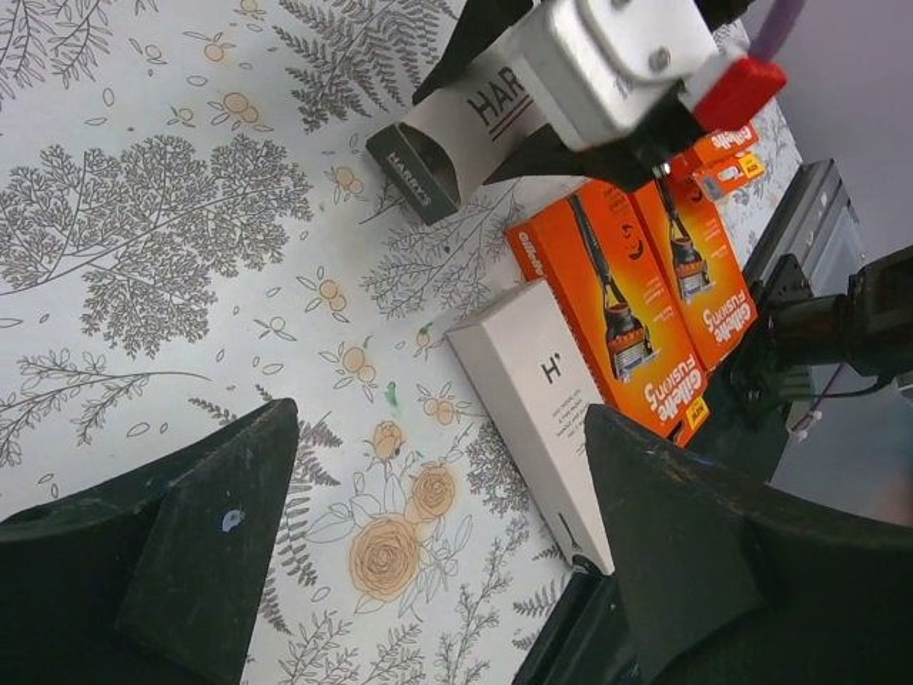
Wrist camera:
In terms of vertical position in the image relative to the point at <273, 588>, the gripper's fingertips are further up.
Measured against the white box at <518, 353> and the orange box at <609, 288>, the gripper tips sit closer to the white box.
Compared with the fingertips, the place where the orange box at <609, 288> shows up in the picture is higher.
